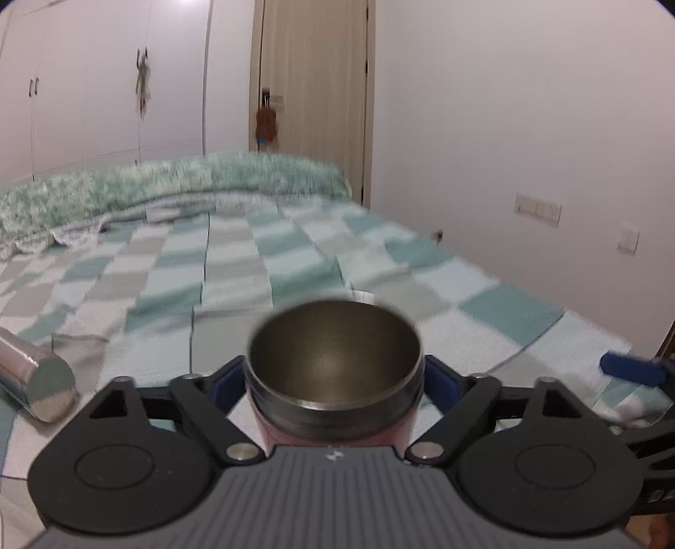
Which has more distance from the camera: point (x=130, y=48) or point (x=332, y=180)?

point (x=130, y=48)

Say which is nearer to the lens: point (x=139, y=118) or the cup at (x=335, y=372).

the cup at (x=335, y=372)

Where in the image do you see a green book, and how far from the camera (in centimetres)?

no green book in this image

